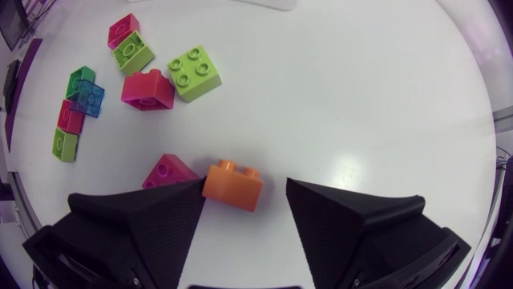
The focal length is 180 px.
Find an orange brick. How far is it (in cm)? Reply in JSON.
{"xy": [232, 185], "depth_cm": 10.4}
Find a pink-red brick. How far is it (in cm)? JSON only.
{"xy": [167, 170], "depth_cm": 11.0}
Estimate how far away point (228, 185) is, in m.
0.104
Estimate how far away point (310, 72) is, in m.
0.140
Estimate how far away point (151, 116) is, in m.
0.137
